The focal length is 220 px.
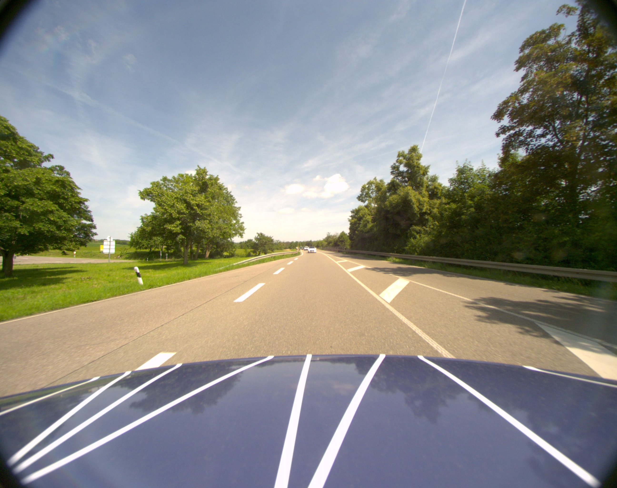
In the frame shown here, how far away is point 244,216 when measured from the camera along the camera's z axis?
4693cm

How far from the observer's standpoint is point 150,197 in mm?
22575

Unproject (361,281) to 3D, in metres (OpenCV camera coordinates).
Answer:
(2.30, 1.54, 9.54)

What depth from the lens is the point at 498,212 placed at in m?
12.1

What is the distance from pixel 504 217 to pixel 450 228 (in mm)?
4925

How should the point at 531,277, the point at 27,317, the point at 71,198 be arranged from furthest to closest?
the point at 71,198 > the point at 531,277 > the point at 27,317

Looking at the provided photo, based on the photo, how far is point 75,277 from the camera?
18428 millimetres

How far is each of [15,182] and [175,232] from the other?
1062 cm

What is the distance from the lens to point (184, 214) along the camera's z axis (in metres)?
23.5

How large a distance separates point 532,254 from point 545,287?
3326 millimetres

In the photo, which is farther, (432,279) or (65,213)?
(65,213)

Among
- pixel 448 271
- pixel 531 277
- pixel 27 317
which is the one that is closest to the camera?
pixel 27 317

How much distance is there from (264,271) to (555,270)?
1470 centimetres

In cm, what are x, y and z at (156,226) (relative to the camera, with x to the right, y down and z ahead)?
(-1533, -198, 2174)

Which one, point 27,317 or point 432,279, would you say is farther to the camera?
point 432,279

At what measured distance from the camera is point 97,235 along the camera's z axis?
70.5ft

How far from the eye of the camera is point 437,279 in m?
10.3

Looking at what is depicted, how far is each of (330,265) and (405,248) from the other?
40.9 feet

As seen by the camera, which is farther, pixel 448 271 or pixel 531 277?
pixel 448 271

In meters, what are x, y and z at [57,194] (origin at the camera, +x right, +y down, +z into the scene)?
(-14.58, -3.00, 12.55)

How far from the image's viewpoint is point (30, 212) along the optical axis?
1103cm

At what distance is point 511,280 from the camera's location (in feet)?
31.0

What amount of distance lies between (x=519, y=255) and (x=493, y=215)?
2.71 metres
